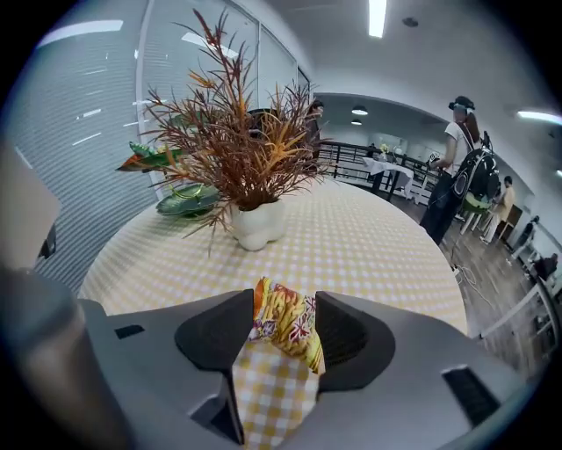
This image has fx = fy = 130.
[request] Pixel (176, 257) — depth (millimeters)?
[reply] About 210 mm from the camera.
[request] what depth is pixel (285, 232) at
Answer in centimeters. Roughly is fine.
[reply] Roughly 27 cm from the viewpoint.
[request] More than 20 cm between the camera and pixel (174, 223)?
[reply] yes
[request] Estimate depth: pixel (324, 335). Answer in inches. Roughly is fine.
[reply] It's about 3 in away.
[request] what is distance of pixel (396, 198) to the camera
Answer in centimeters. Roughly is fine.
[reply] About 264 cm.
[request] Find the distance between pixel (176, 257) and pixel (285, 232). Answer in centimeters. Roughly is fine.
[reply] Roughly 22 cm in a straight line.
